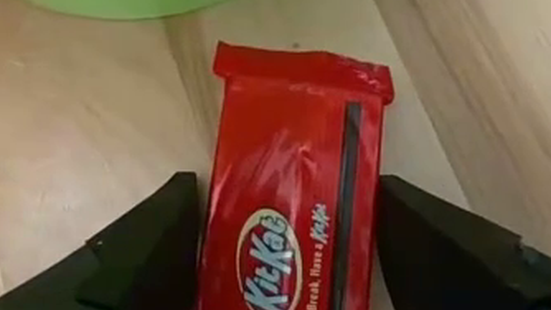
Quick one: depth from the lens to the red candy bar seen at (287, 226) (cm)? ~9.2 centimeters
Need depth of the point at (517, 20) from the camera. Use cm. ~11.9 centimeters
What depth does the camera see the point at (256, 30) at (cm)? ~11.2 centimeters
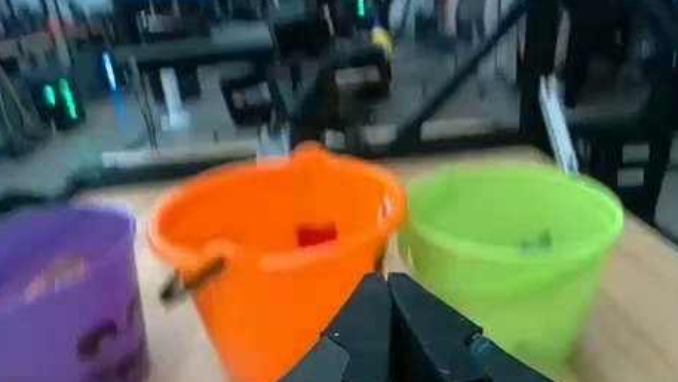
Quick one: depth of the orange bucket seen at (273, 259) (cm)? ~25.3 centimeters
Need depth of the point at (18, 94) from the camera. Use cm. ~411.8 centimeters
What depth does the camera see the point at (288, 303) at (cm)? ~27.3 centimeters
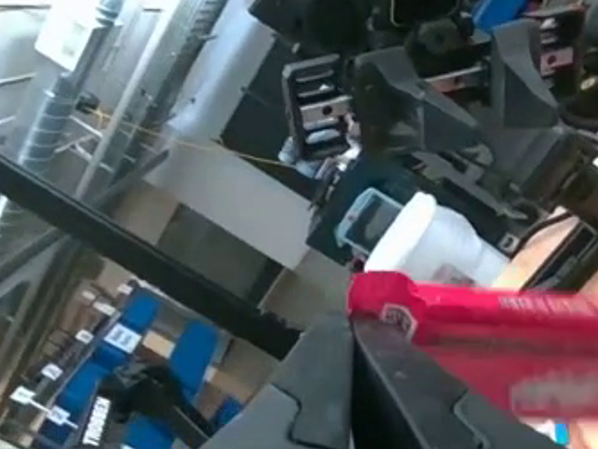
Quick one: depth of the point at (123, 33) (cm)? ~453.1 centimeters
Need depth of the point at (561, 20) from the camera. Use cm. ~34.3 centimeters
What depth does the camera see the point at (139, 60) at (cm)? ~458.0 centimeters
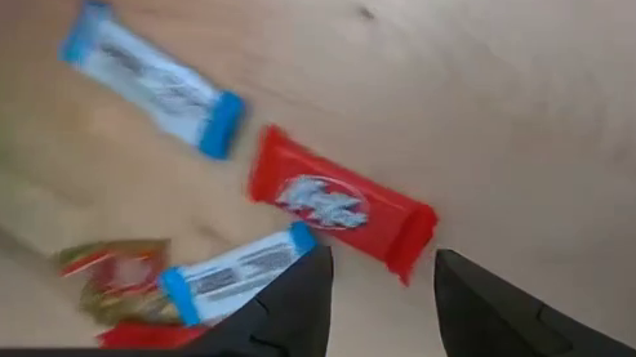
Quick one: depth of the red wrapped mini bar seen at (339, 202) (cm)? ~18.5 centimeters
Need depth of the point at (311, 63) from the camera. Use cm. ~18.0 centimeters
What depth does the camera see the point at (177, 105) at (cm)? ~19.5 centimeters
